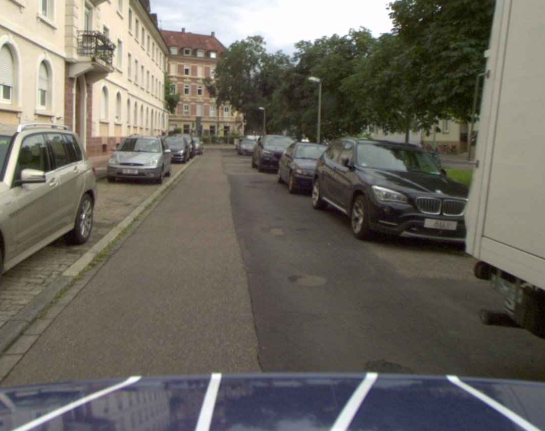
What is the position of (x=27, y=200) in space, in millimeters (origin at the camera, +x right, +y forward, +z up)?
(-2382, 4210, 128)

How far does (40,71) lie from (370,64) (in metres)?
12.7

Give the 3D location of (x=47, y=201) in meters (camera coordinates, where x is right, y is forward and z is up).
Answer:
(-2.55, 4.92, 0.14)

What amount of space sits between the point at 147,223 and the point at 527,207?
7.09 m

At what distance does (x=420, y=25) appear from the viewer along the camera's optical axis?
12.3m

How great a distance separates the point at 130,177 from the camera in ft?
43.0

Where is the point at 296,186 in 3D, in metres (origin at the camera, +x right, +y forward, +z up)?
(0.53, 11.87, 0.77)

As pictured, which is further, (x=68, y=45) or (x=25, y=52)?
(x=68, y=45)

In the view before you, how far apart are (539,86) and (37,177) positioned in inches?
186

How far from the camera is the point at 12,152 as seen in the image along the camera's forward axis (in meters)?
4.42

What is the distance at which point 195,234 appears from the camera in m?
7.63

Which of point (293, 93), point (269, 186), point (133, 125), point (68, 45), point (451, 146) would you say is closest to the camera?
point (269, 186)

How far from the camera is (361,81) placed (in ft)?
67.2

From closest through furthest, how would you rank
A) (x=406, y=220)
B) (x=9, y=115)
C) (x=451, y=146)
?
(x=406, y=220)
(x=9, y=115)
(x=451, y=146)

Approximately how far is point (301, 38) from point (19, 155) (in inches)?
1342

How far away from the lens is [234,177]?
1672 centimetres

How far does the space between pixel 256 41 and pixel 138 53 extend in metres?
24.7

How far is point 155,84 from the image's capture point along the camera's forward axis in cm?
3901

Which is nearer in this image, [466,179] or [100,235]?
[466,179]

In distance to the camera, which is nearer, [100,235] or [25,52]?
[100,235]

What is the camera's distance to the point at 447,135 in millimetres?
46897

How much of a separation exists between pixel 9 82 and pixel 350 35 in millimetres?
22129

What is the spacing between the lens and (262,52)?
1998 inches
